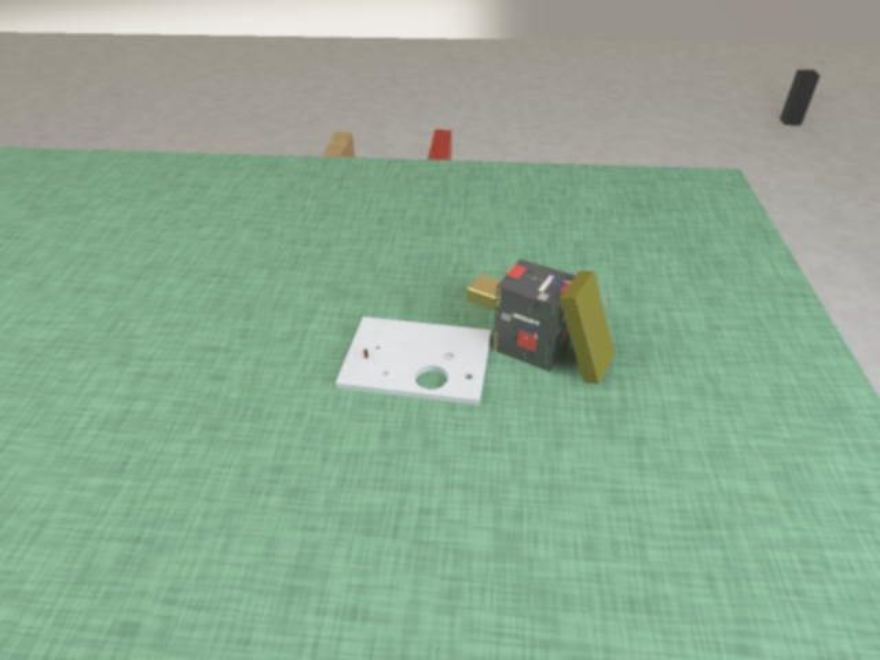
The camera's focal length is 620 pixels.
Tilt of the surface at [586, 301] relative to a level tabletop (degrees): 68
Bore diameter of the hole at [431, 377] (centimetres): 3.9
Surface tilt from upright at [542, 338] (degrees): 0
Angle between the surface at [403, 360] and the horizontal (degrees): 0
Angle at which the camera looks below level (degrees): 41
